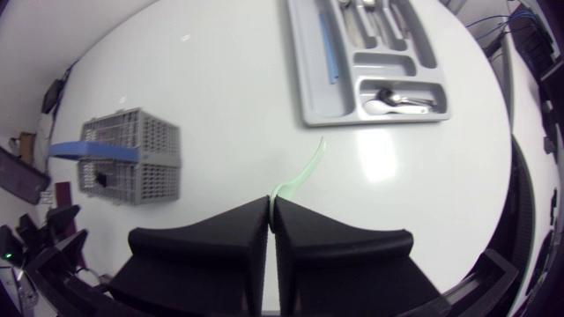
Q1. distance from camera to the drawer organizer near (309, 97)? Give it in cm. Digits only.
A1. 29.7

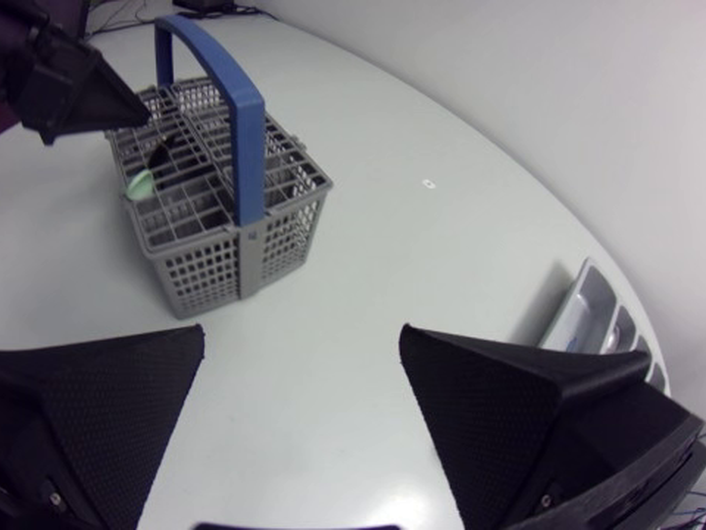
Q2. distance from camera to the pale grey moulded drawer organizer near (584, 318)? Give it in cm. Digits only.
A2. 42.2

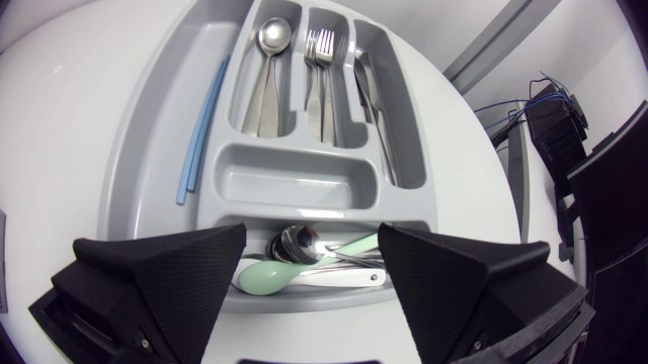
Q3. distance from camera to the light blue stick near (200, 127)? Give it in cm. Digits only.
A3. 19.6

